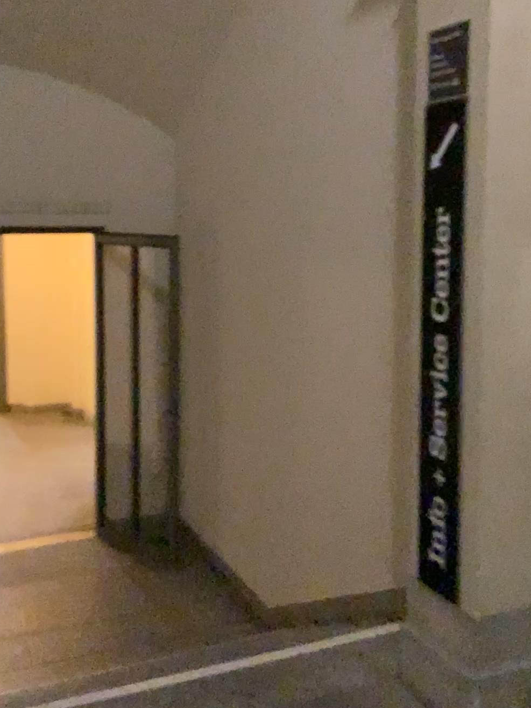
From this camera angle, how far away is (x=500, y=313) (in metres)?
2.45

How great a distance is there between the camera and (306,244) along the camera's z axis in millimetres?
4252

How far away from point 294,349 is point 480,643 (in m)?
2.09

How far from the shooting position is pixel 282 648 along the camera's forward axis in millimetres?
3092

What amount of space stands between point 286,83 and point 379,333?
1.53 m

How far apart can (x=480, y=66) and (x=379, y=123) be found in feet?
4.05

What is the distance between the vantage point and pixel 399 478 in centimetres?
357

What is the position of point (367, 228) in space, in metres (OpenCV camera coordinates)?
(0.43, -0.54, 3.68)

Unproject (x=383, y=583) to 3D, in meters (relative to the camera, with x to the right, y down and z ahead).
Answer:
(0.50, 0.98, 3.77)

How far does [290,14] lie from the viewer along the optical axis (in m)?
4.27

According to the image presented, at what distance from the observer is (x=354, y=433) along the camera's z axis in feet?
12.8

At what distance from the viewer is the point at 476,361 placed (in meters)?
2.45

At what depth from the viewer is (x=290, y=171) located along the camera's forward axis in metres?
4.39

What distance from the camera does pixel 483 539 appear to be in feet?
8.42

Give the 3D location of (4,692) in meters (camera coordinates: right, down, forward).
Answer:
(-1.09, 1.41, 3.81)

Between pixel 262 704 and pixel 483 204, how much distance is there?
168 cm
